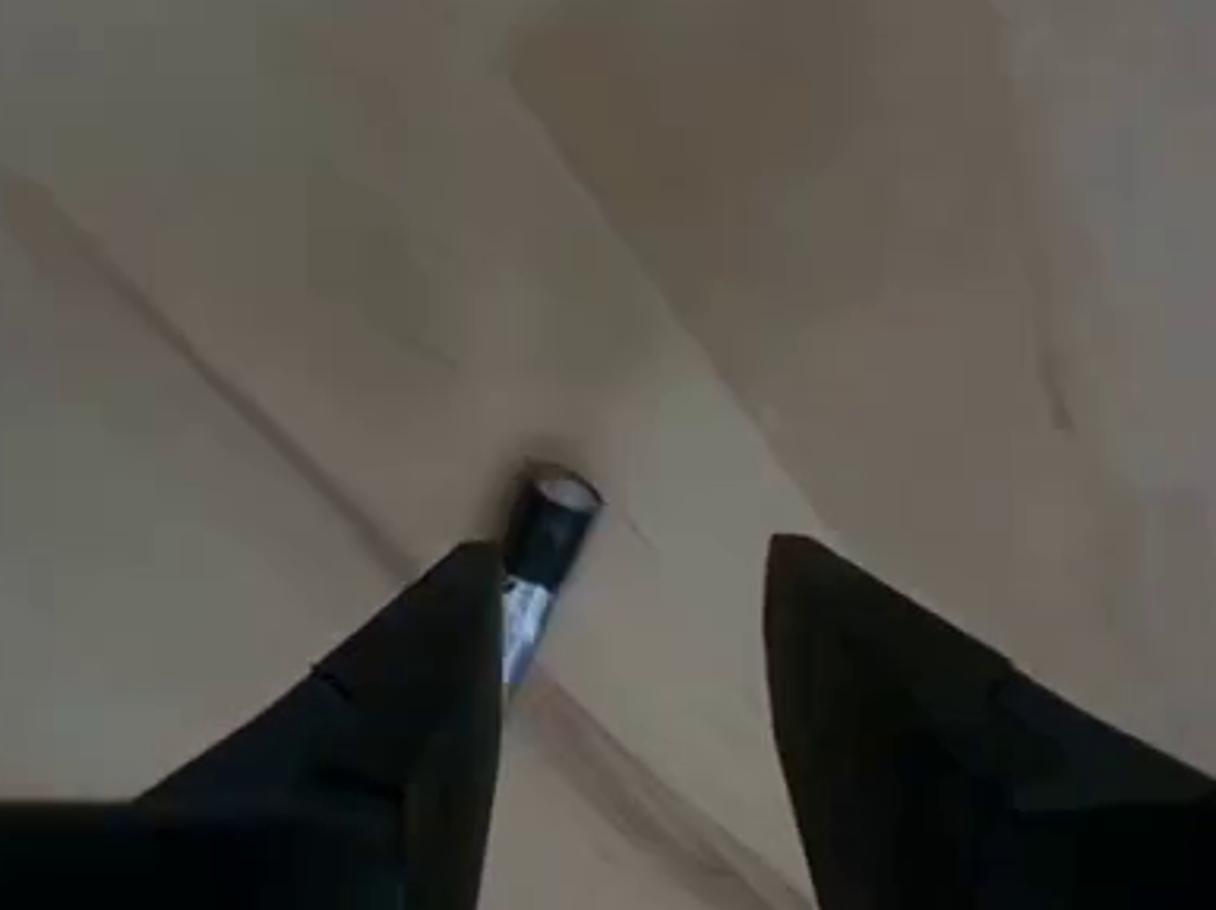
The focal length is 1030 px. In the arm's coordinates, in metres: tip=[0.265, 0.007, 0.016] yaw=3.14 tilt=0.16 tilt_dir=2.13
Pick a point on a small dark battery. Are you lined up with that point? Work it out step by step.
Small dark battery: at (538, 535)
Spot straight below the gripper: (583, 451)
Offset right in the image: about -0.006 m
Offset up in the image: about -0.011 m
Image right, in the arm's axes = (cos(yaw), sin(yaw)) = (cos(3.14), sin(3.14)) = (-1.000, 0.002)
Image up, in the arm's axes = (-sin(yaw), cos(yaw)) = (-0.002, -1.000)
Move = offset right * image right + offset up * image up = -0.006 * (-1.000, 0.002) + (-0.011) * (-0.002, -1.000) = (0.006, 0.011) m
Target = tip + move = (0.265, 0.007) + (0.006, 0.011) = (0.271, 0.018) m
Length of the move = sqrt(0.006^2 + 0.011^2) = 0.013 m
Lined up (within 0.02 m)? 0.013 < 0.02, so yes
